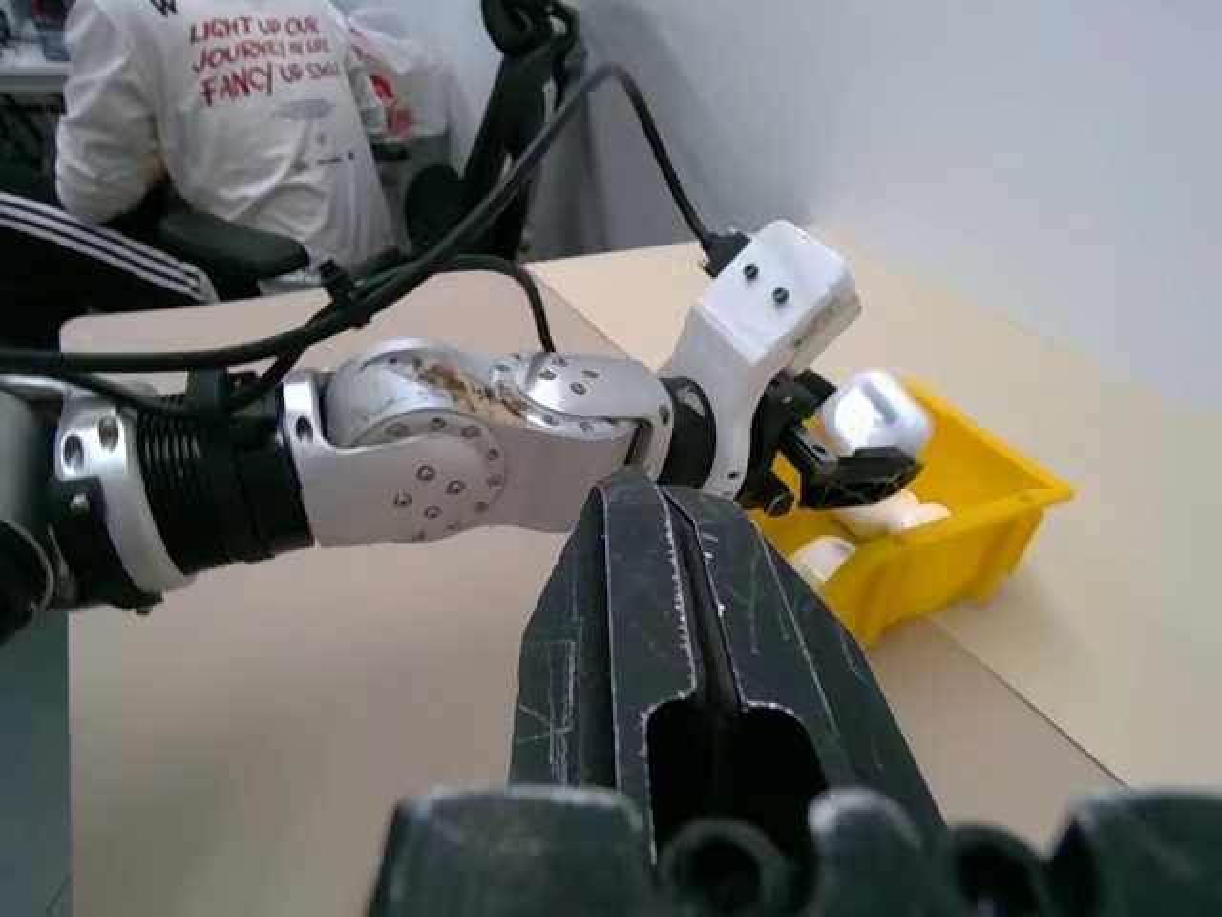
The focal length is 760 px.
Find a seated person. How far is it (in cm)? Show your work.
Pixel: (189, 96)
Opposite edges: (56, 132), (379, 132)
Span in pixels = 379 - 56 = 323 px
Actual span: about 47.3 cm
Distance from the camera = focal length * actual span / span in pixels = 760 * 47.3 / 323 = 111.3 cm
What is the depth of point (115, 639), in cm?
33.4
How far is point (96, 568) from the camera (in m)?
0.220
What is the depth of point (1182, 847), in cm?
4.3
